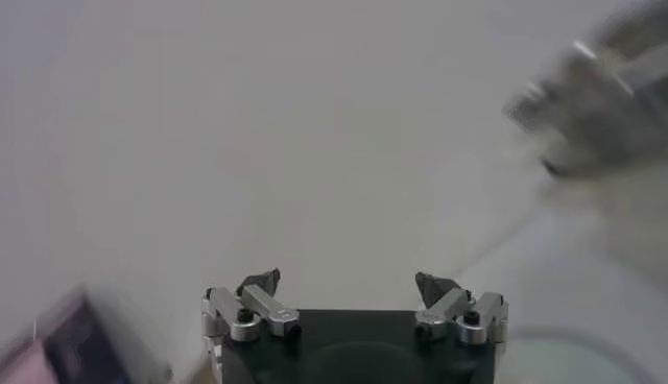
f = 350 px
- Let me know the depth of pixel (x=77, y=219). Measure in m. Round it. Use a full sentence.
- The distance between the camera and pixel (x=77, y=219) comes out to 0.75 m.
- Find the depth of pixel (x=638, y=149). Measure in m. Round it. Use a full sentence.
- Pixel (x=638, y=149) appears at a camera distance of 0.25 m.
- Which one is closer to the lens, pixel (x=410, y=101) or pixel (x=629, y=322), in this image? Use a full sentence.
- Measured from the camera, the closer of pixel (x=410, y=101) and pixel (x=629, y=322) is pixel (x=629, y=322).
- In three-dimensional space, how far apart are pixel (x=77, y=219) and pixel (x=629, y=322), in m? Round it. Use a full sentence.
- Between pixel (x=77, y=219) and pixel (x=629, y=322), the distance is 0.94 m.
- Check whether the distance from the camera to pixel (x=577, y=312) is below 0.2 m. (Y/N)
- N
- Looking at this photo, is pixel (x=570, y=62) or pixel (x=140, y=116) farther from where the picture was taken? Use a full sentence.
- Between pixel (x=570, y=62) and pixel (x=140, y=116), the object deeper in the scene is pixel (x=140, y=116).
